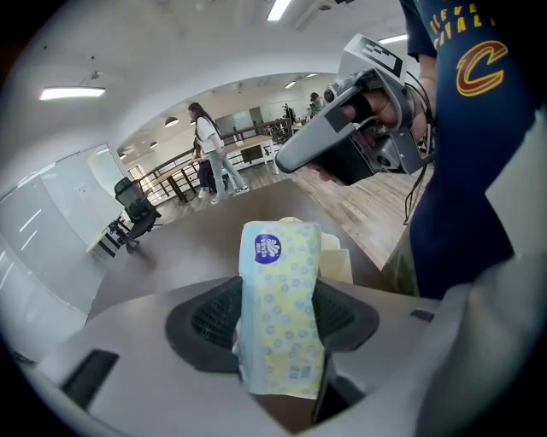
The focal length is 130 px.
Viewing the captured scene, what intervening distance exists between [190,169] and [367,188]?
3.730 m

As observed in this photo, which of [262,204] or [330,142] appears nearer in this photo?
[330,142]

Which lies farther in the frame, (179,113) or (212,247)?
(179,113)

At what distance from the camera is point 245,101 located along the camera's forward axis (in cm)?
350.0

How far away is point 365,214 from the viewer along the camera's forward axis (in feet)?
4.285

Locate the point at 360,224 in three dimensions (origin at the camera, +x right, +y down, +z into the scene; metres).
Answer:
(0.935, 0.094, 1.226)

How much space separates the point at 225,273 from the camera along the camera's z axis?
0.981 ft

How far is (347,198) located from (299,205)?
1.459 m

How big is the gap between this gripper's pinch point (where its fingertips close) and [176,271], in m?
0.402

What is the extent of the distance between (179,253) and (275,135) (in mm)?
4263

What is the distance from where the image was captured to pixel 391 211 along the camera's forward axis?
1237 mm

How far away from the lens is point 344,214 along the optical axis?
4.530 feet

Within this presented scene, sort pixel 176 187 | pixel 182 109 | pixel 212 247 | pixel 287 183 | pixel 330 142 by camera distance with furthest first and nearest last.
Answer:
pixel 182 109 > pixel 176 187 > pixel 287 183 > pixel 212 247 > pixel 330 142

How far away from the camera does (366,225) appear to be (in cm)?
119.9

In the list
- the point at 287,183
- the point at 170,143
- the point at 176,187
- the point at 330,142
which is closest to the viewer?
the point at 330,142

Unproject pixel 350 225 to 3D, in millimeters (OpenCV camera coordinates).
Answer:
(832, 103, 1254)

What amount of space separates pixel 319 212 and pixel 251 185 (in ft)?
7.084

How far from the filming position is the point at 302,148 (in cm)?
11.1

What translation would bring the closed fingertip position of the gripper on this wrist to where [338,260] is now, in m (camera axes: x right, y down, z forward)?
(0.087, 0.012, 0.061)

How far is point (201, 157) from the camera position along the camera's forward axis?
226.0cm

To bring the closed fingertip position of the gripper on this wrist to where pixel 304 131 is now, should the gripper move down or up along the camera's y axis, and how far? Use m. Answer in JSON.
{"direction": "up", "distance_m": 0.131}

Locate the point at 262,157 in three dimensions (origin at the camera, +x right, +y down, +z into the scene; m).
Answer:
(-0.270, -1.561, 3.230)

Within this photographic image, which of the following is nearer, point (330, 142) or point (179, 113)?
point (330, 142)

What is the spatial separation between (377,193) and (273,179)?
1.741 metres

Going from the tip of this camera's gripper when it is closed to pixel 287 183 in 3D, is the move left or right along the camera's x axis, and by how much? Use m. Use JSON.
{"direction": "right", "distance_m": 0.057}

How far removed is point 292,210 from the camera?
0.422 metres

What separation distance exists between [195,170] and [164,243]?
2559mm
